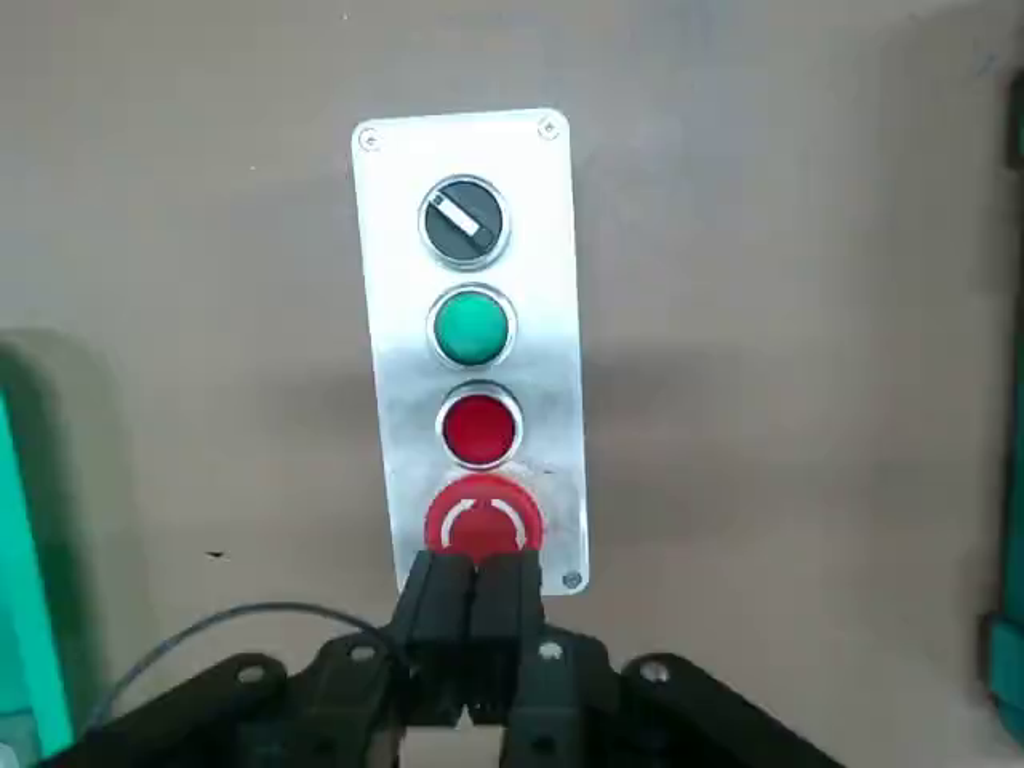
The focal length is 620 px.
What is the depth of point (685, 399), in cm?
28.1
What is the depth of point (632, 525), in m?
0.292
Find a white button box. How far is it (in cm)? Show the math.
Location: (391, 320)
Endpoints: (458, 113), (484, 509)
Apparent span = sqrt((484 - 458)^2 + (509 - 113)^2) = 397 px
Real span: about 12.7 cm
Distance from the camera = focal length * real span / apparent span = 620 * 12.7 / 397 = 19.8 cm
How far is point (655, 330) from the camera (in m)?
0.275
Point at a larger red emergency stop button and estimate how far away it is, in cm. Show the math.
Location: (480, 519)
Endpoints: (426, 517), (541, 517)
Apparent span = 541 - 426 = 115 px
Real span: about 3.7 cm
Distance from the camera = focal length * real span / apparent span = 620 * 3.7 / 115 = 19.9 cm
